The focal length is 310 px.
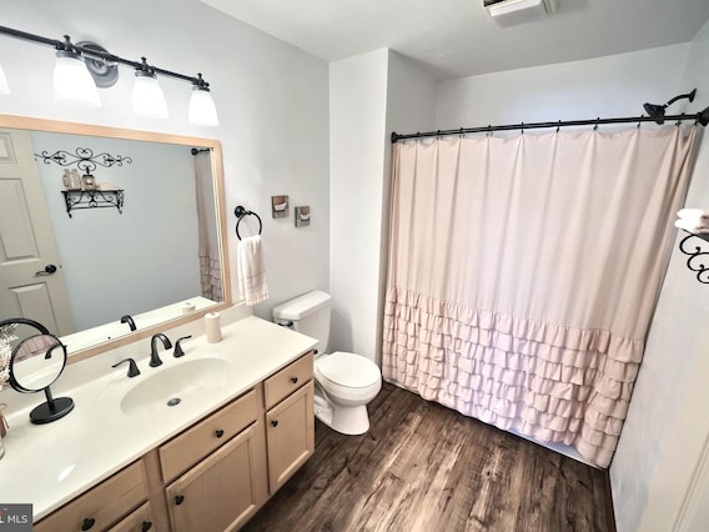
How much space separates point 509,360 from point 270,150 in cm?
198

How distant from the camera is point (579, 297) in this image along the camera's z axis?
173cm

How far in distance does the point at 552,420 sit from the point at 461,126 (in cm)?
217

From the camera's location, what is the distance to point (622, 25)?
5.30 ft

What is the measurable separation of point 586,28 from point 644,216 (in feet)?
3.36

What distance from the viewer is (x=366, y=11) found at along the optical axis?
1.51 metres

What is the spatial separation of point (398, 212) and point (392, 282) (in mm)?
523

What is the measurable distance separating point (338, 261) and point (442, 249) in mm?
806

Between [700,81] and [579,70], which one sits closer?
[700,81]

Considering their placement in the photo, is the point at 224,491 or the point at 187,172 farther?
the point at 187,172

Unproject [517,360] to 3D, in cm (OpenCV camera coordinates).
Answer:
(101, 59, 197)

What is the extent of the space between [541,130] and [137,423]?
2806 mm

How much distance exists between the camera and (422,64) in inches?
86.1

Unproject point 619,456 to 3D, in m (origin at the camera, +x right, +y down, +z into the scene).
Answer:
(1.41, 1.01, 1.69)

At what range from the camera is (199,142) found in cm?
149

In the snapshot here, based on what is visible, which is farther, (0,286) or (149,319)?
(149,319)

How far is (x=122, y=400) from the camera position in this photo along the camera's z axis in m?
1.17

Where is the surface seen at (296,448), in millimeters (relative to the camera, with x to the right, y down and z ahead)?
(-305, 953, 1605)

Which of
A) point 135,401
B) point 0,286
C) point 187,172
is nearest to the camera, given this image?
point 0,286

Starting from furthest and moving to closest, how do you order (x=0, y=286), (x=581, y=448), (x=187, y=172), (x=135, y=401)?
(x=581, y=448)
(x=187, y=172)
(x=135, y=401)
(x=0, y=286)

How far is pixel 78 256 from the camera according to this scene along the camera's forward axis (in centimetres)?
120

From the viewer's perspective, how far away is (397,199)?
219cm

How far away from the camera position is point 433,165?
203cm
